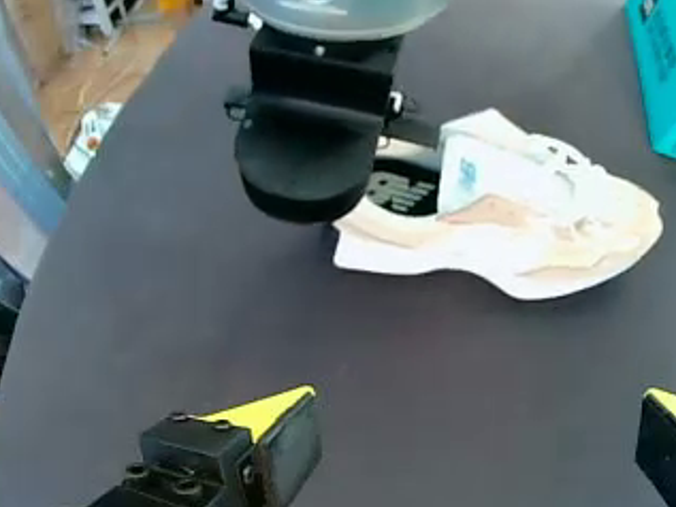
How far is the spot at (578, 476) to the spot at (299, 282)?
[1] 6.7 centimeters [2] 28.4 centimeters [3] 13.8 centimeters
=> [2] 28.4 centimeters
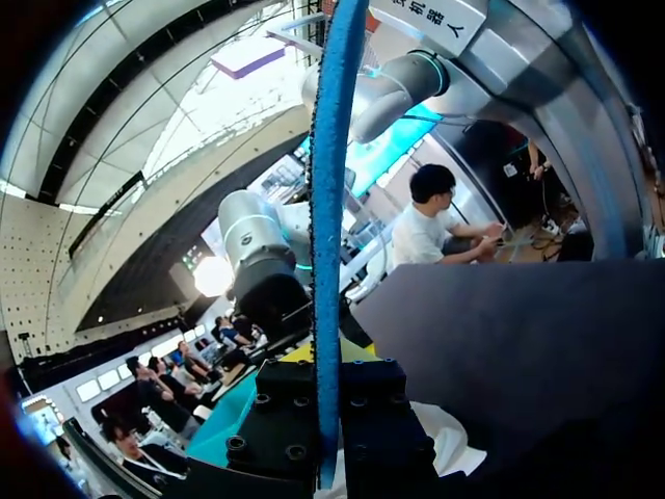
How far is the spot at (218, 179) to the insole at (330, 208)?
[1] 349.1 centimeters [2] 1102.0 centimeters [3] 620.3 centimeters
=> [3] 620.3 centimeters
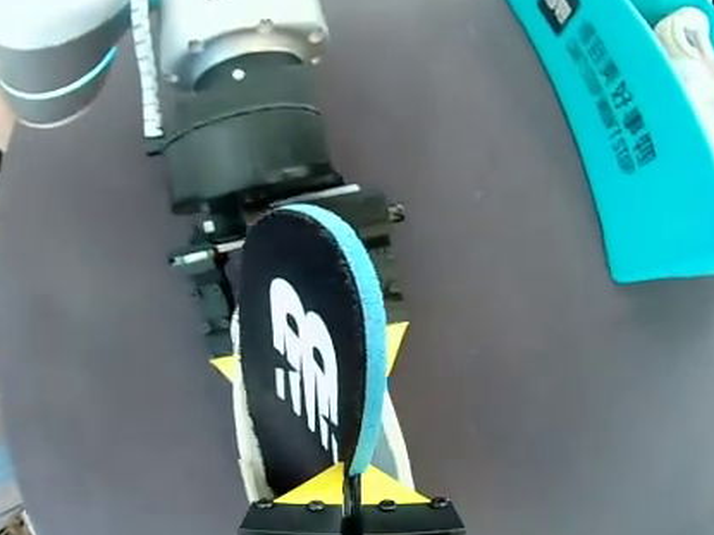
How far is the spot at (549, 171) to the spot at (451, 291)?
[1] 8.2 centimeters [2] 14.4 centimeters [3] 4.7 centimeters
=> [2] 14.4 centimeters
